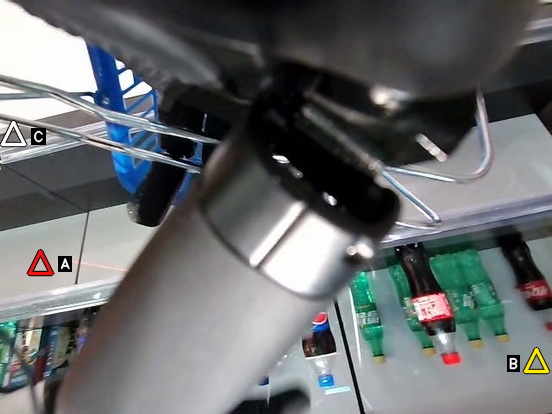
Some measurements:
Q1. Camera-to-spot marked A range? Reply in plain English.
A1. About 0.874 meters from the camera.

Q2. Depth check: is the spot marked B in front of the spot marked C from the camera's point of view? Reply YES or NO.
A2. YES

